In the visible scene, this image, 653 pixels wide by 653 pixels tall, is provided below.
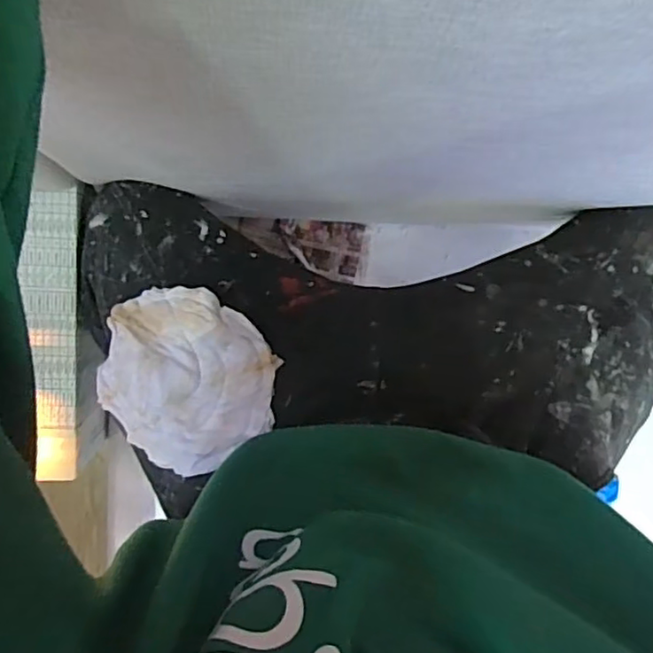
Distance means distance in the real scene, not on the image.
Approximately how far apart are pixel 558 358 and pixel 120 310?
0.418 m

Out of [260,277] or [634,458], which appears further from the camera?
[634,458]

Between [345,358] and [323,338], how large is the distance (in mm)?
29

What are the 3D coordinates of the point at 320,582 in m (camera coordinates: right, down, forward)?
(-0.004, 0.129, 0.302)

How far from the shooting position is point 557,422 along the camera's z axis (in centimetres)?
57.3

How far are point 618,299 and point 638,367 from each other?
0.071 metres

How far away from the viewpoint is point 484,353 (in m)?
0.614

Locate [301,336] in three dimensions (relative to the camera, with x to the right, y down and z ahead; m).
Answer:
(-0.026, 0.011, 0.598)

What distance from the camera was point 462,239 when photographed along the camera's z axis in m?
0.936

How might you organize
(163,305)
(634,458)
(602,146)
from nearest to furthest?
1. (602,146)
2. (163,305)
3. (634,458)

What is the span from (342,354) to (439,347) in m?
0.098

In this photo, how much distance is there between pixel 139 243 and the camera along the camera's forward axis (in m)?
0.593

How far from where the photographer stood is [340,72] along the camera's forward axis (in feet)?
0.934

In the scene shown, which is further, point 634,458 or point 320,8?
point 634,458

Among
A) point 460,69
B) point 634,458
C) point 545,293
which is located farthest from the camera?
point 634,458

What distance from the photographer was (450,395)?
615 mm

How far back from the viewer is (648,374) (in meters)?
0.599

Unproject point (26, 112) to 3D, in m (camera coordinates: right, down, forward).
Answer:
(-0.083, -0.059, 0.169)

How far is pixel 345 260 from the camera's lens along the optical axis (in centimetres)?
87.8

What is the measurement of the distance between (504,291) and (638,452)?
54.7 cm

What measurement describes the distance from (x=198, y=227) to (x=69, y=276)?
5.95 inches

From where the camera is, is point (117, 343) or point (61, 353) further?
point (61, 353)

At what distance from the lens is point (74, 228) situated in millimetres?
636
